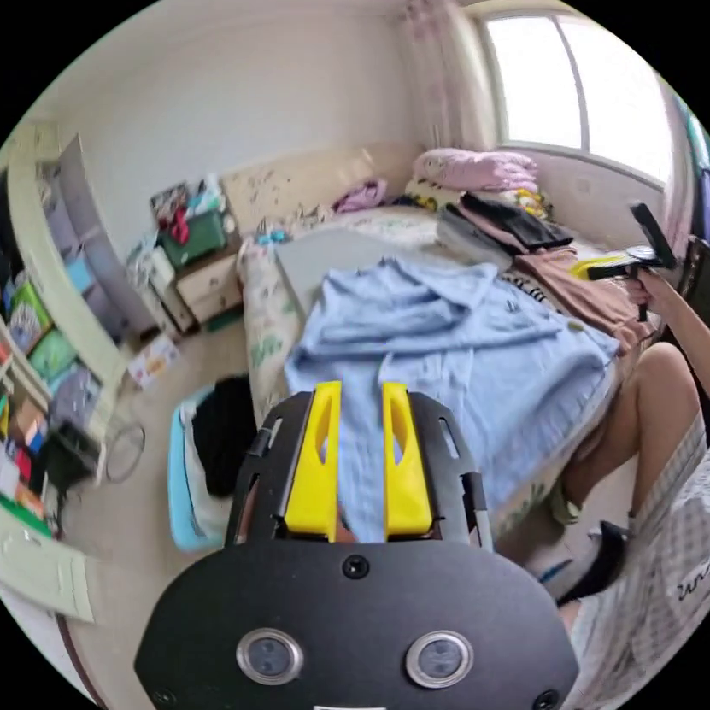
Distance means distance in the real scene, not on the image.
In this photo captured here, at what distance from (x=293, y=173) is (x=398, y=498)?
2242mm

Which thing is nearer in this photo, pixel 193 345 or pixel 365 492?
pixel 365 492

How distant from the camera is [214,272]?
140.8cm

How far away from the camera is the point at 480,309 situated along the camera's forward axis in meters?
0.454

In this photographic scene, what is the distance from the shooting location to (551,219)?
44.78 inches

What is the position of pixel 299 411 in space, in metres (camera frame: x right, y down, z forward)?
(-0.024, 0.023, 0.097)

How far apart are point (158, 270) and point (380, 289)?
1.615m

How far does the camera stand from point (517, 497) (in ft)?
0.785

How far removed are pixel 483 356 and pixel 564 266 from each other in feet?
1.641

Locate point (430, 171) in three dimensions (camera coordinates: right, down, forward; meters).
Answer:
(0.497, -1.271, 1.332)

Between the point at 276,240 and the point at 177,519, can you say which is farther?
the point at 276,240

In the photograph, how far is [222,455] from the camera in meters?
0.521

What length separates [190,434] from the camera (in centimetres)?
64.2

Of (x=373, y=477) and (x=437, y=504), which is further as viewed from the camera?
(x=373, y=477)

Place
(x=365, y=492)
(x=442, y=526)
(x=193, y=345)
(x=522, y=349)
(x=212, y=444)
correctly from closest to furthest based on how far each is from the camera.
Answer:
1. (x=442, y=526)
2. (x=365, y=492)
3. (x=522, y=349)
4. (x=212, y=444)
5. (x=193, y=345)

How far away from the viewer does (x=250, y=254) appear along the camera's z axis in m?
1.273

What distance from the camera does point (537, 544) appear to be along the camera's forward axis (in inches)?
16.46

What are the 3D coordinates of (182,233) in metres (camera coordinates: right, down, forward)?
(-1.208, -0.879, 1.320)

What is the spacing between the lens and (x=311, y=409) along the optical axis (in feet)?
0.324

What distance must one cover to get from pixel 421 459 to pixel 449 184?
172.4cm

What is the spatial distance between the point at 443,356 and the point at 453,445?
1.027 ft

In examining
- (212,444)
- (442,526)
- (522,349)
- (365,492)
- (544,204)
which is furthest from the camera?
(544,204)

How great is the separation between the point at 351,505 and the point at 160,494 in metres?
1.104
